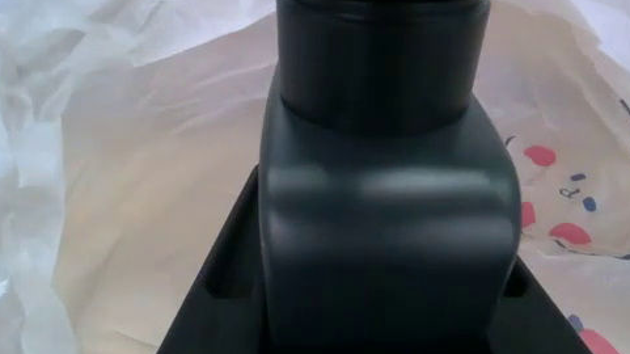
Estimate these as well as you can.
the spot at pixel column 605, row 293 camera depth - 168 millimeters
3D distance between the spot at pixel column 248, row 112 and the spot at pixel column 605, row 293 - 174 millimeters
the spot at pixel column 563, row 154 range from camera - 224 millimeters
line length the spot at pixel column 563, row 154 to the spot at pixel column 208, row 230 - 185 millimeters
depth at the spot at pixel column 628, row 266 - 177 millimeters
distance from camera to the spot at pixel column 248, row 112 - 212 millimeters
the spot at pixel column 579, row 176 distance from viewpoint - 220 millimeters
